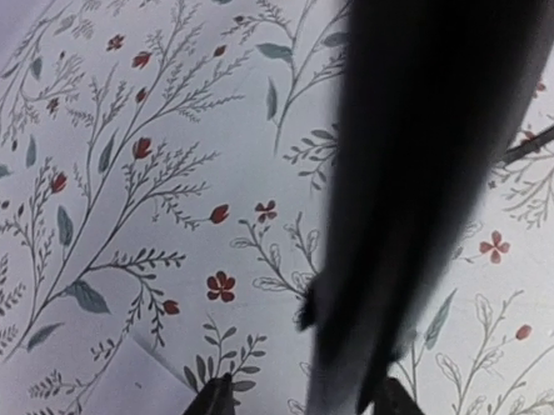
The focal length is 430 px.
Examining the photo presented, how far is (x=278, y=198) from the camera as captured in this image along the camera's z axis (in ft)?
0.724

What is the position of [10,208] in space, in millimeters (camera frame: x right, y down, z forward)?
(-206, 3, 287)

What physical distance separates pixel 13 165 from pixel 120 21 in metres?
0.146

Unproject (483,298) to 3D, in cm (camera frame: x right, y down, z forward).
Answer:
(9.3, 4.2, 17.5)

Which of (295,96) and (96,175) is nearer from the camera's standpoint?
(295,96)

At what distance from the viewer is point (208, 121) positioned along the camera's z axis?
249mm

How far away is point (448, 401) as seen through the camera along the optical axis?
6.55 inches

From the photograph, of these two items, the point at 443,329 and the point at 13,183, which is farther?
the point at 13,183

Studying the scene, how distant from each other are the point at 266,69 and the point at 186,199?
0.298ft

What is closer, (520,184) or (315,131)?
(520,184)

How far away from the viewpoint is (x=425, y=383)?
0.172m

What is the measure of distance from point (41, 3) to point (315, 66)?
333 millimetres

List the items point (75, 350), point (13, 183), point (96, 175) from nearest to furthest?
point (75, 350) < point (96, 175) < point (13, 183)

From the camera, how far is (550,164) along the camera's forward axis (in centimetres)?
18.0

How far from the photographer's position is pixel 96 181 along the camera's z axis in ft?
0.865

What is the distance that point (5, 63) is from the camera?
357 mm

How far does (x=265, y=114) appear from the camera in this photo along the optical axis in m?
0.238

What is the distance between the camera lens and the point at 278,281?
208 mm

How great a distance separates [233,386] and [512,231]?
154mm

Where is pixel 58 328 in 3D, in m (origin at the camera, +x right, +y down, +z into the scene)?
(-0.139, 0.078, 0.241)

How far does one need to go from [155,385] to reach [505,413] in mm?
174

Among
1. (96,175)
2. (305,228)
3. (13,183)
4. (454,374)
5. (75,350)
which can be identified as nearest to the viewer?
(454,374)

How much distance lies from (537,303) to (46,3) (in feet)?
1.591
